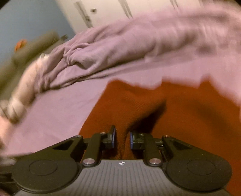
<question>How far apart, point to point, are the point at (197,38) and the point at (64,32) (centimetres)?</question>
<answer>about 233 centimetres</answer>
<question>From this vantage point, how far off is the point at (165,68) (centimetres)?</question>
<answer>about 31 centimetres</answer>
<question>How far from the camera would you say the point at (192,159) is (centimetres)?</question>
<answer>about 5 centimetres</answer>
<question>Can you tell how far the point at (166,41) is from the camera (centimetres)?</question>
<answer>about 31 centimetres</answer>
<question>Depth of the point at (85,57) minus depth of the point at (175,28) (centimetres)?</question>
<answer>about 15 centimetres</answer>
<question>What's the camera's distance to the point at (64,32) (centimetres)?</question>
<answer>about 171 centimetres</answer>
